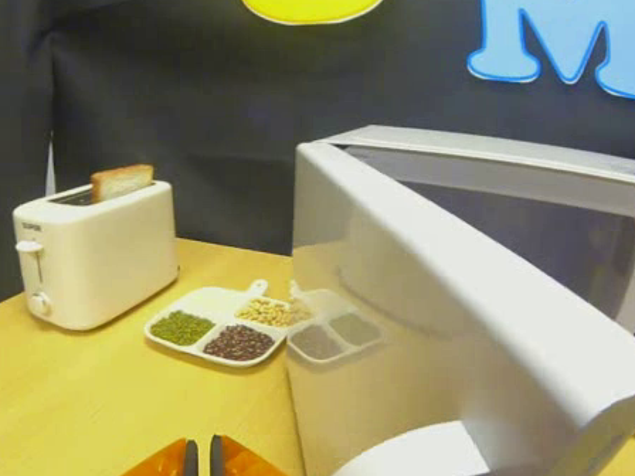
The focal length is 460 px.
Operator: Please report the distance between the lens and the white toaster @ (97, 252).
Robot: Roughly 46.7 cm from the viewpoint.
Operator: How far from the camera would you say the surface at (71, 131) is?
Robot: Roughly 86.2 cm.
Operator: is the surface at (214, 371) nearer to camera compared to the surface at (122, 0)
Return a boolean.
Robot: true
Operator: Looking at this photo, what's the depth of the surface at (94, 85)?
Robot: That's 82.2 cm.
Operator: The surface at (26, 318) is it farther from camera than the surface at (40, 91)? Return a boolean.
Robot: false
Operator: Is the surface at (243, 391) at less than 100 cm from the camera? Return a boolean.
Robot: true
